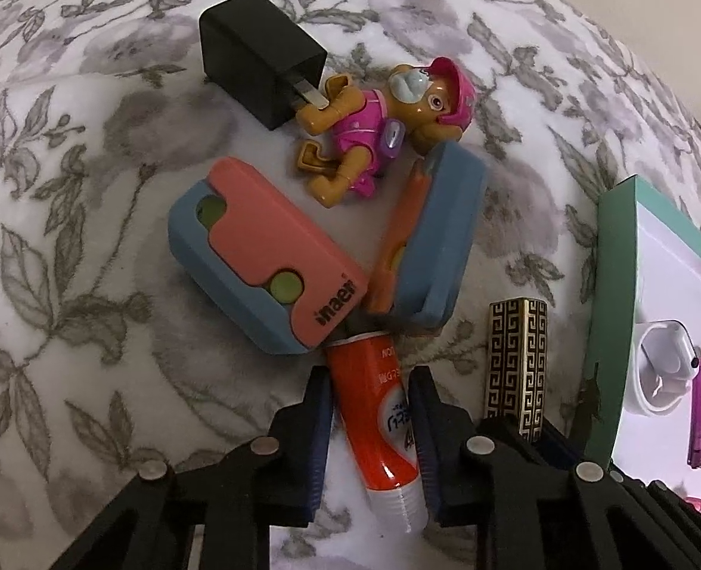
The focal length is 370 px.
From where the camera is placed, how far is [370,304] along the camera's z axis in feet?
0.38

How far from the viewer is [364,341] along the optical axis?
0.370ft

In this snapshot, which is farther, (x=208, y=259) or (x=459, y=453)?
(x=208, y=259)

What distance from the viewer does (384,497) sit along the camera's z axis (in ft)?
0.36

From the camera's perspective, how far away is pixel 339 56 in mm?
160

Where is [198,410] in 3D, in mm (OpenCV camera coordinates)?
(-54, 44, 116)

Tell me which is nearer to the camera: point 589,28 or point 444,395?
point 444,395

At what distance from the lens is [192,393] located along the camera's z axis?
11.7cm

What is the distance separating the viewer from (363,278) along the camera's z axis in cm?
11.7

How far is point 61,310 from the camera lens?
4.41 inches

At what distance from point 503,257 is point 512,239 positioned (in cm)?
1.1

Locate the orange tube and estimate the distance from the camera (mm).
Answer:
(378, 411), 110 mm

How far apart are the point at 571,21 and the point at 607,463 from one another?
13.54 inches

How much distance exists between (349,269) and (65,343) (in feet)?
0.38

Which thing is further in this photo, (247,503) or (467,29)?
(467,29)

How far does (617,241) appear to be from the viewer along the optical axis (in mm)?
146

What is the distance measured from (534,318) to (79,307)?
0.571 feet

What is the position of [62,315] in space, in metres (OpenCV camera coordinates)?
(-0.114, 0.012, 0.112)
